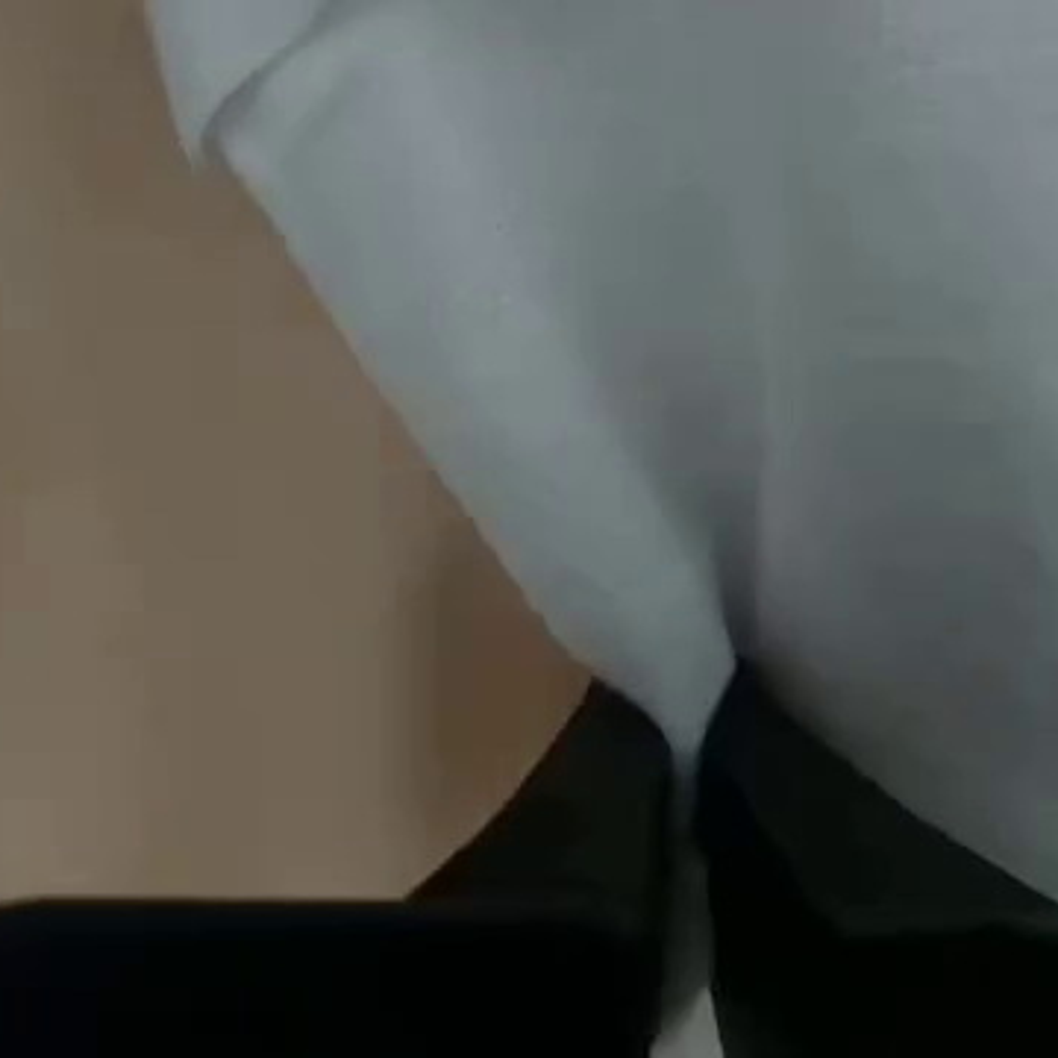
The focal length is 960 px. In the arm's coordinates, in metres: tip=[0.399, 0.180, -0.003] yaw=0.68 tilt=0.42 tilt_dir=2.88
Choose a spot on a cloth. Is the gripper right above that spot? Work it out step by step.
Cloth: at (924, 324)
Spot straight below the gripper: (668, 691)
Offset right in the picture ≈ 0.028 m
Offset up in the picture ≈ 0.041 m
Picture right, in the arm's axes = (cos(yaw), sin(yaw)) = (cos(0.68), sin(0.68)) = (0.778, 0.629)
Picture up, in the arm's axes = (-sin(yaw), cos(yaw)) = (-0.629, 0.778)
Move = offset right × picture right + offset up × picture up = 0.028 × (0.778, 0.629) + 0.041 × (-0.629, 0.778) = (-0.004, 0.050) m
New position = tip + move = (0.399, 0.180) + (-0.004, 0.050) = (0.395, 0.230) m
Distance to move = √((-0.004)² + 0.050²) = 0.050 m
Lined up (within 0.02 m)? 0.050 ≥ 0.02, so no
